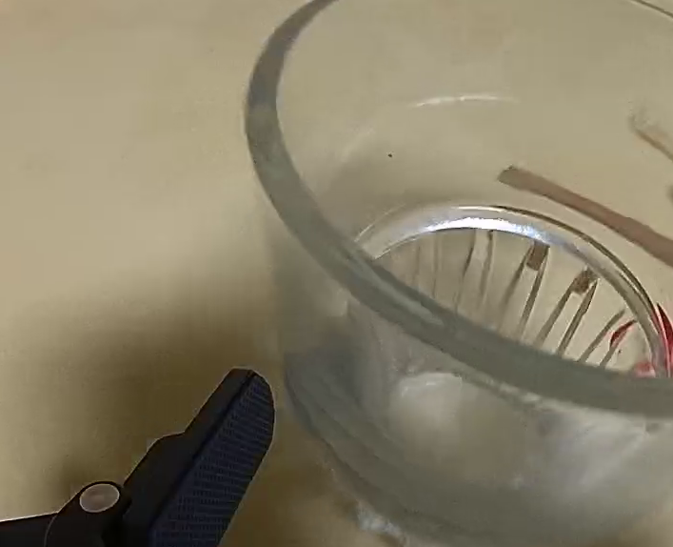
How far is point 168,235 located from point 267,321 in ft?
0.160

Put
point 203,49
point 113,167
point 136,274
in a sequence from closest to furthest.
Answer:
point 136,274, point 113,167, point 203,49

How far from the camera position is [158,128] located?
22.5 centimetres

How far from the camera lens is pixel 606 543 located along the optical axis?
12.5 centimetres

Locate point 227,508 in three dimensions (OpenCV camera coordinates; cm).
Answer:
(-2.1, 4.2, 9.8)

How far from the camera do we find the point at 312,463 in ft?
0.472

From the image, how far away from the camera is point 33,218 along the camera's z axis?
19.2 cm

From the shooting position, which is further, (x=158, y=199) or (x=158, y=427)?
(x=158, y=199)

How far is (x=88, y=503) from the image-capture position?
80 millimetres

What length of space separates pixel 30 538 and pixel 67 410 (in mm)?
77

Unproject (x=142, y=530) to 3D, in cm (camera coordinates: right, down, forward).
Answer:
(-2.9, 3.6, 7.5)

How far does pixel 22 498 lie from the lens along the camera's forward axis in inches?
5.19

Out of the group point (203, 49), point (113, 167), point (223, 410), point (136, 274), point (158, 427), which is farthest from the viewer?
point (203, 49)

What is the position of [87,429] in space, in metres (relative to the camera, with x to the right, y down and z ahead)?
(-0.070, 0.043, 0.146)

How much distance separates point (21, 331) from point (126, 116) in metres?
0.105

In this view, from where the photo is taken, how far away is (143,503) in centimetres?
8.0

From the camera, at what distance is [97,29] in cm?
27.6

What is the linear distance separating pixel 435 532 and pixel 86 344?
0.110 m

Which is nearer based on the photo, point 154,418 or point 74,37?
point 154,418

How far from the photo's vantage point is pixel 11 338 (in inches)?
6.38

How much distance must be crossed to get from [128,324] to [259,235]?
5.2 centimetres

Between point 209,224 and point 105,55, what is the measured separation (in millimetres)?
132
